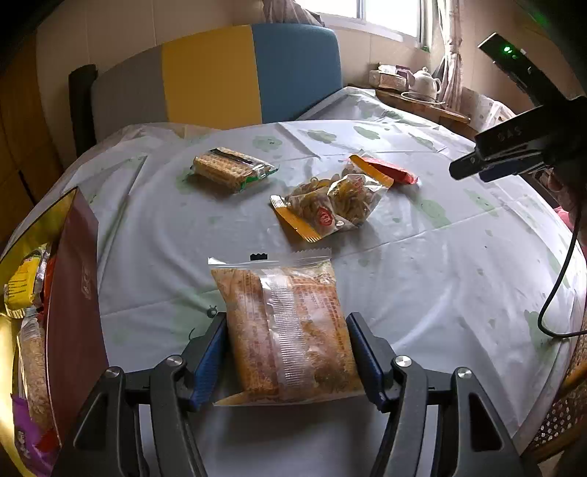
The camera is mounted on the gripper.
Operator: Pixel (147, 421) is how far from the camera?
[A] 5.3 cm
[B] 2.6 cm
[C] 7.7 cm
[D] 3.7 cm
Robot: C
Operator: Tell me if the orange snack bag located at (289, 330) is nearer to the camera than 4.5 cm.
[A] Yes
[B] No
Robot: B
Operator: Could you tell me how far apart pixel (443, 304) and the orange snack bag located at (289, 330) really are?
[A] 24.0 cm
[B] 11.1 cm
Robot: B
